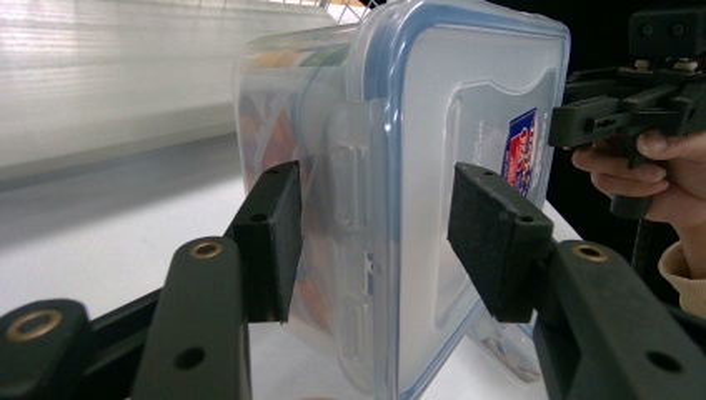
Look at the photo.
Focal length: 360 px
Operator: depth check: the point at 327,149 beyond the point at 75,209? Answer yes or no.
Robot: No.
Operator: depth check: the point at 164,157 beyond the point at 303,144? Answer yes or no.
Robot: Yes.
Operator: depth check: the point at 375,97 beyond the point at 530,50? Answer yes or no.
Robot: No.
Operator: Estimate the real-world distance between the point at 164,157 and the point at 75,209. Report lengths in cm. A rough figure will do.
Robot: 6 cm or so.
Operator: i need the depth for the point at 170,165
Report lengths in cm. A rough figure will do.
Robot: About 23 cm from the camera.
